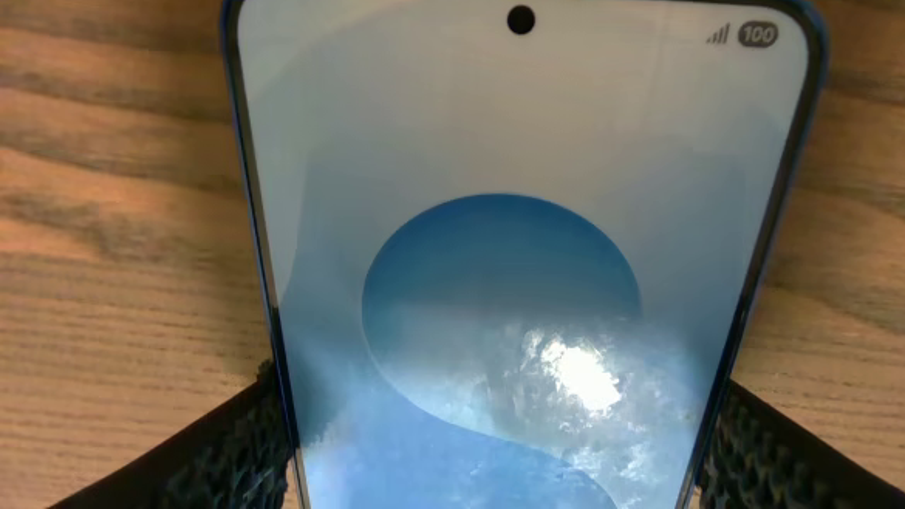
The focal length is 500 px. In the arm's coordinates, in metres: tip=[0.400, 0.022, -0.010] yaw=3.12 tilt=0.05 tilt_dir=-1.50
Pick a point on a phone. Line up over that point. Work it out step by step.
Phone: pixel (520, 130)
Going straight down, the gripper lands at: (494, 408)
Gap right in the picture ≈ 0.004 m
Gap up in the picture ≈ 0.055 m
Picture right, in the arm's axes = (cos(yaw), sin(yaw)) = (cos(3.12), sin(3.12)) = (-1.000, 0.022)
Picture up, in the arm's axes = (-sin(yaw), cos(yaw)) = (-0.022, -1.000)
Move = gap right × picture right + gap up × picture up = 0.004 × (-1.000, 0.022) + 0.055 × (-0.022, -1.000) = (-0.005, -0.055) m
Goal = tip + move = (0.400, 0.022) + (-0.005, -0.055) = (0.395, -0.033) m
Distance to move = √((-0.005)² + (-0.055)²) = 0.055 m
Lined up before moving (within 0.02 m)? 0.055 ≥ 0.02, so no
